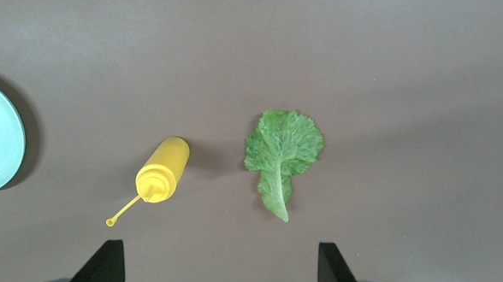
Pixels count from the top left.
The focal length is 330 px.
- If the end effector travels 70 cm straight along where it's pointed, does it stop short of the green lettuce leaf at (281, 149)? (Y/N)
- N
- In this image, is the yellow squeeze bottle at (164, 169) less than 15 cm from the tips of the fingers? (Y/N)
- N
- Lateral offset, tool tip to the green lettuce leaf at (281, 149)?
- Should be 6.9 cm to the right.
